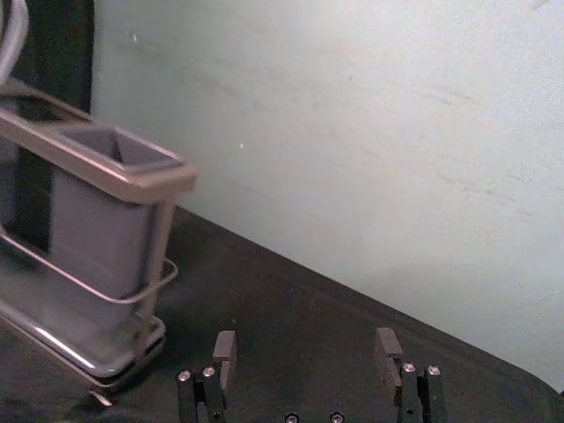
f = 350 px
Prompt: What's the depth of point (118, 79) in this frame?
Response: Approx. 838 mm

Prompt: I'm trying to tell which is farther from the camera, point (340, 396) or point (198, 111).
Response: Point (198, 111)

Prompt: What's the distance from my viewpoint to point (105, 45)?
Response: Approx. 821 mm

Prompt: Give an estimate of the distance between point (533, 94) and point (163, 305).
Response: Approx. 661 mm

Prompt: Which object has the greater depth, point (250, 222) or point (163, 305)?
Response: Point (250, 222)

